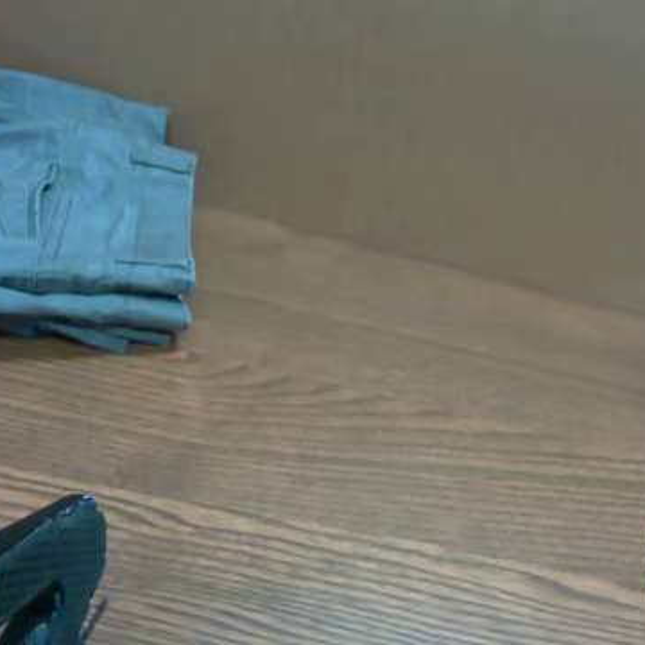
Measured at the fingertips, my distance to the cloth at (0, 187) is 403 mm.
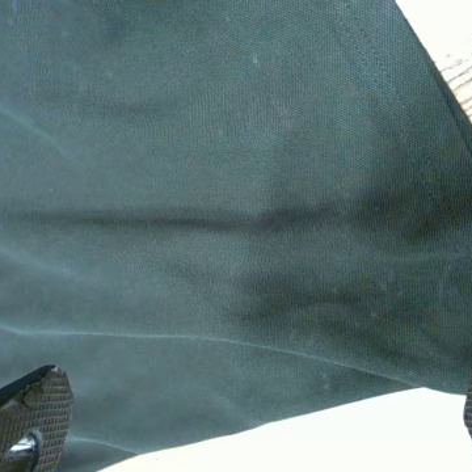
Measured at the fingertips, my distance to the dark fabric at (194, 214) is 123 mm.
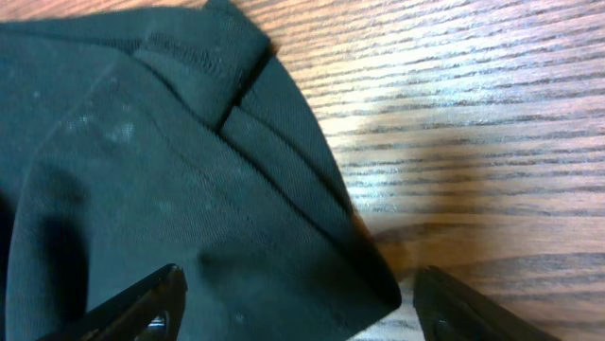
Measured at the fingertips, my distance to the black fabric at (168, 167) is 66 mm.
